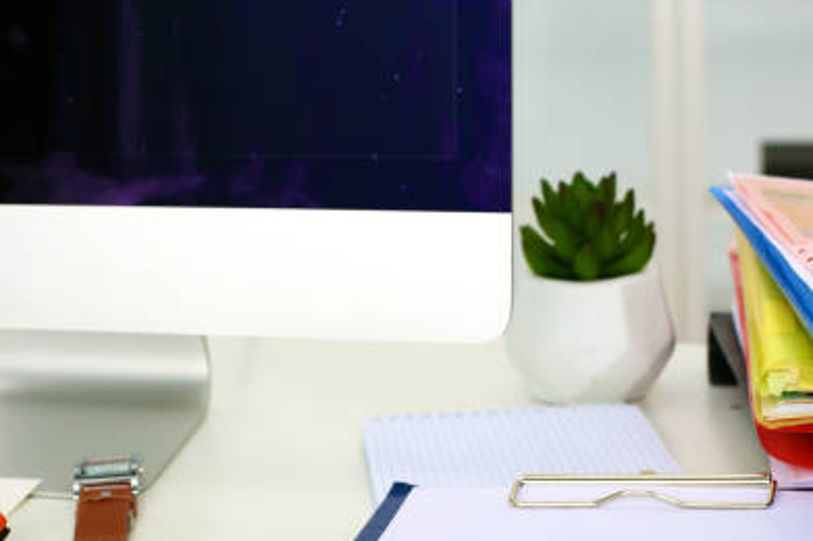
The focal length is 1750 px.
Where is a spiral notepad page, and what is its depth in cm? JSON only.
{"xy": [510, 446], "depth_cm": 85.1}
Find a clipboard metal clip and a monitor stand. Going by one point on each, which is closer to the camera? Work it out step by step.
Clipboard metal clip: pixel (647, 490), depth ≈ 75.8 cm
Monitor stand: pixel (57, 408), depth ≈ 92.6 cm
Compare the depths: 75.8 < 92.6
Closer to the camera: clipboard metal clip
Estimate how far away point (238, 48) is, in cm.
79.0
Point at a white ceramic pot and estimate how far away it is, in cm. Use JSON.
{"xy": [589, 336], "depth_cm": 91.0}
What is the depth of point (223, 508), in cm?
79.9
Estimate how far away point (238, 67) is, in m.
0.79
